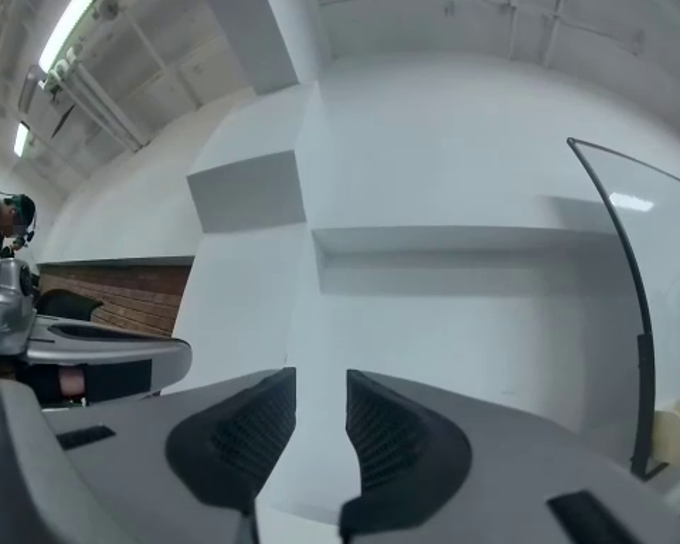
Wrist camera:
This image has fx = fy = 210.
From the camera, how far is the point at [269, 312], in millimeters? The camera is 504 millimeters from the point at [269, 312].
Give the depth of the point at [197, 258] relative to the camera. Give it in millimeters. It's roughly 632 millimeters from the lens.
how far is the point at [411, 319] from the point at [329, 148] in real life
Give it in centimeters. Somewhere around 68.1 centimeters.
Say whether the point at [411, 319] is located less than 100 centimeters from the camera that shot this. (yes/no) Yes
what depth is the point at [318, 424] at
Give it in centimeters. 54.3 centimeters, roughly.
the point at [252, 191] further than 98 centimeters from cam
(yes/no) No
